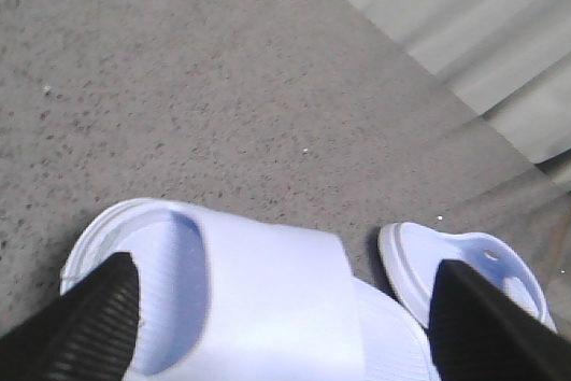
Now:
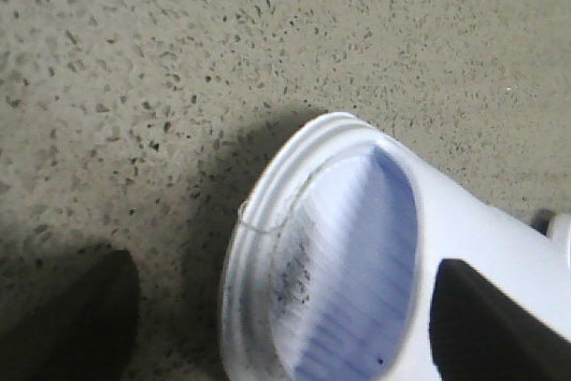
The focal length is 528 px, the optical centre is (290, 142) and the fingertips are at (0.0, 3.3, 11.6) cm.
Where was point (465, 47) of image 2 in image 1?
[252, 132]
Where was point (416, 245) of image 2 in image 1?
[207, 260]
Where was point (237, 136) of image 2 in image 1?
[64, 237]
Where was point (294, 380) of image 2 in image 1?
[140, 370]
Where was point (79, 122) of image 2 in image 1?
out of view
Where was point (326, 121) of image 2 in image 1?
[121, 205]
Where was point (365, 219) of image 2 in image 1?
[187, 265]
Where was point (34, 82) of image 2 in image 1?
out of view
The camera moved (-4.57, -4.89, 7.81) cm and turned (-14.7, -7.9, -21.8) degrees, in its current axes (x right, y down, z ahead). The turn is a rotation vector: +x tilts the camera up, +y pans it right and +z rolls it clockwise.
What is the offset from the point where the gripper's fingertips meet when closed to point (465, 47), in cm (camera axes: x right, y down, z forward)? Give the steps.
Same point in image 1: (252, 132)
Lens distortion: small
Corrected for the turn = (252, 132) rotated by (14.7, 7.9, 21.8) degrees = (357, -4)
Shift in x = 357 − 465 = -108 px
Pixels from centre = 357 − 290 = 67 px
Depth = (focal length × move right − pixels from centre × move ahead) ÷ shift = (528 × (-4.57) − 67 × 7.81) ÷ (-108) = (-2412.96 − 523.27) ÷ (-108) = -2936.23 ÷ (-108) = 27.2 cm
Right of the camera = (x − centre x) × depth ÷ focal length = (465 − 290) × 27.2 ÷ 528 = 9.0 cm
Down from the camera = (y − centre y) × depth ÷ focal length = (47 − 142) × 27.2 ÷ 528 = -4.9 cm
From the fingertips = (right, down, depth) − fingertips = (9.0, -4.9, 27.2) − (0.0, 3.3, 11.6) = (9.0, -8.2, 15.6) cm
Would closing now pinch that exact spot? no
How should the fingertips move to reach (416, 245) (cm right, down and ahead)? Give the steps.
Same point in image 1: (207, 260)
Lens distortion: small
Corrected for the turn = (207, 260) rotated by (14.7, 7.9, 21.8) degrees = (269, 101)
Shift in x = 269 − 416 = -147 px
Pixels from centre = 269 − 290 = -21 px
Depth = (focal length × move right − pixels from centre × move ahead) ÷ shift = (528 × (-4.57) − (-21) × 7.81) ÷ (-147) = (-2412.96 − (-164.01)) ÷ (-147) = -2248.95 ÷ (-147) = 15.3 cm
Right of the camera = (x − centre x) × depth ÷ focal length = (416 − 290) × 15.3 ÷ 528 = 3.7 cm
Down from the camera = (y − centre y) × depth ÷ focal length = (245 − 142) × 15.3 ÷ 528 = 3.0 cm
From the fingertips = (right, down, depth) − fingertips = (3.7, 3.0, 15.3) − (0.0, 3.3, 11.6) = (3.7, -0.3, 3.7) cm
Would closing now pinch that exact spot? no
